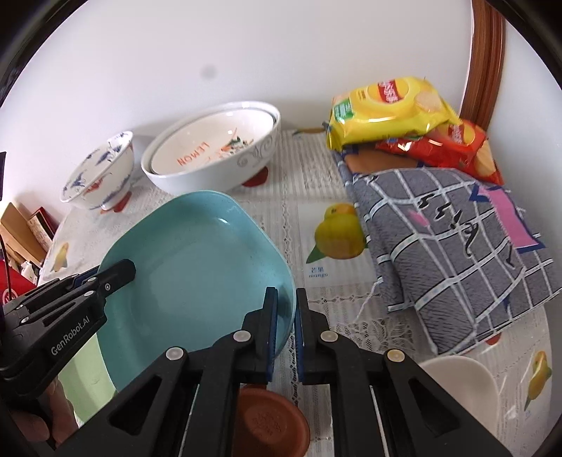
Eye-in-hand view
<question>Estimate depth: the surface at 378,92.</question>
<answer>0.228m.</answer>
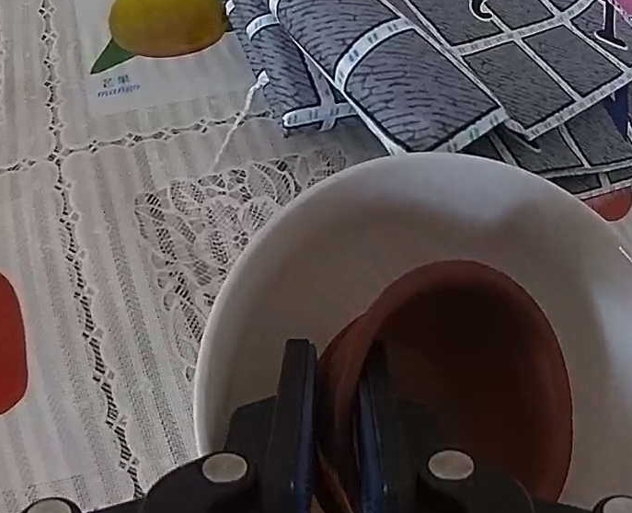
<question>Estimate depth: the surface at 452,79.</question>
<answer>0.150m.</answer>
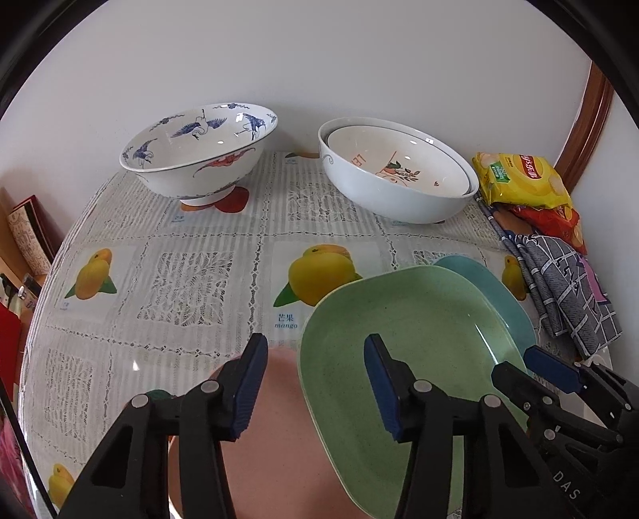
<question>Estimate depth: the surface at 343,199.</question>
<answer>0.281m.</answer>
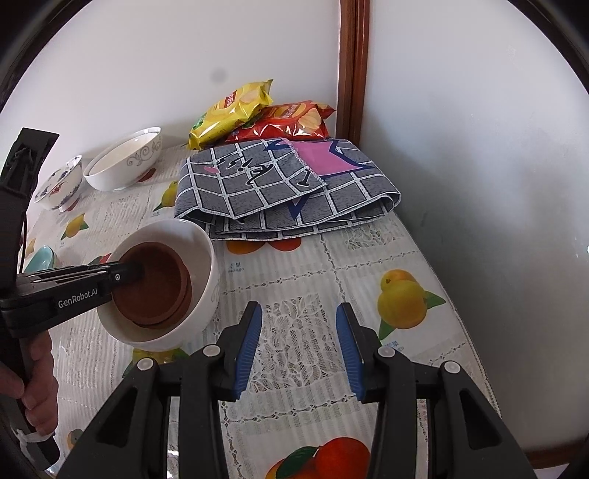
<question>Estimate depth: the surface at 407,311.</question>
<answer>0.194m.</answer>
